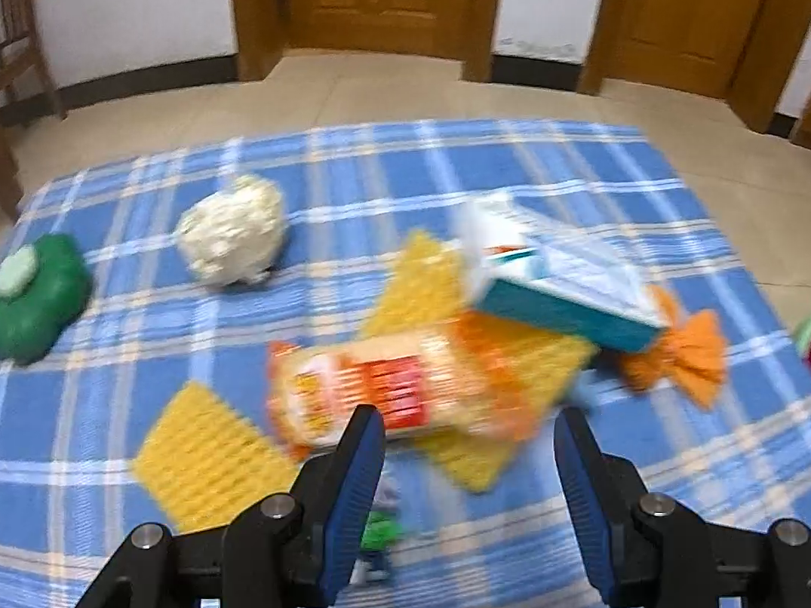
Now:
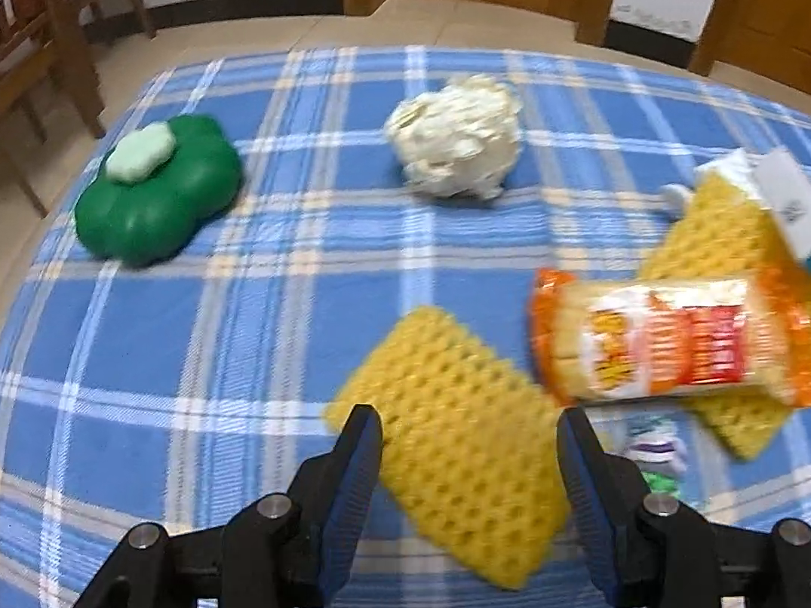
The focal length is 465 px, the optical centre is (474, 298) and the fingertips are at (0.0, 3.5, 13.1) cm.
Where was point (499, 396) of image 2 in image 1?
[239, 448]
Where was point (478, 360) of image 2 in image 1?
[224, 420]
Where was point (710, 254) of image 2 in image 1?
[416, 308]
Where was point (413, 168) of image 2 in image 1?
[194, 267]
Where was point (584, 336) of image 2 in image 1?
[291, 395]
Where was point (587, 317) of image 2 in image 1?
[291, 380]
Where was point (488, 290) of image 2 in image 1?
[248, 361]
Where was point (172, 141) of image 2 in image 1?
[35, 262]
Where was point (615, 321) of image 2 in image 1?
[313, 381]
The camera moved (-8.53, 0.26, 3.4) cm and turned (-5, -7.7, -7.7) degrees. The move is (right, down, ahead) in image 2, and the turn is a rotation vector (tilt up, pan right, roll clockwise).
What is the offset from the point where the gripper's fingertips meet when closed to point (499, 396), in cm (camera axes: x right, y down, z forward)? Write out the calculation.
Same point in image 1: (239, 448)
Lens distortion: too large to triangulate
Estimated depth ≈ 14.2 cm
Right of the camera = (x − centre x) × depth ÷ focal length = (499 − 474) × 14.2 ÷ 465 = 0.8 cm
Down from the camera = (y − centre y) × depth ÷ focal length = (396 − 298) × 14.2 ÷ 465 = 3.0 cm
From the fingertips = (right, down, depth) − fingertips = (0.8, 3.0, 14.2) − (0.0, 3.5, 13.1) = (0.8, -0.5, 1.1) cm
If I closed now, would that point be between the fingertips? maybe
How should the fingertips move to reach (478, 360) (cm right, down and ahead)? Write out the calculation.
Same point in image 1: (224, 420)
Lens distortion: too large to triangulate
Estimated depth ≈ 14.7 cm
Right of the camera = (x − centre x) × depth ÷ focal length = (478 − 474) × 14.7 ÷ 465 = 0.1 cm
Down from the camera = (y − centre y) × depth ÷ focal length = (360 − 298) × 14.7 ÷ 465 = 2.0 cm
From the fingertips = (right, down, depth) − fingertips = (0.1, 2.0, 14.7) − (0.0, 3.5, 13.1) = (0.1, -1.5, 1.6) cm
If I closed now, would that point be between the fingertips? no
